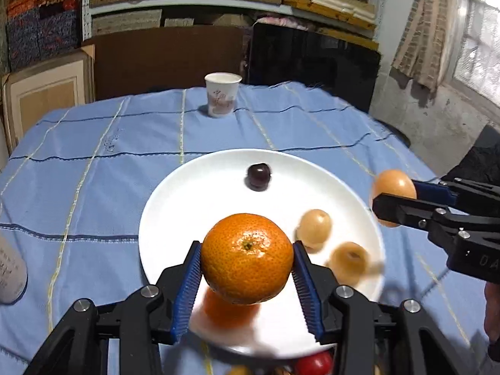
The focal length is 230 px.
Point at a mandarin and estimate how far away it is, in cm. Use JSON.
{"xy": [247, 257], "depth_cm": 9.8}
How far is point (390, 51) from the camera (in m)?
1.268
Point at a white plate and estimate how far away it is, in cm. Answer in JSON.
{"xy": [180, 189], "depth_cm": 26.4}
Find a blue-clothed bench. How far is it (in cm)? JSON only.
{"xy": [78, 174], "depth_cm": 29.5}
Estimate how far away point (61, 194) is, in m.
0.261
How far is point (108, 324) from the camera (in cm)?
6.0
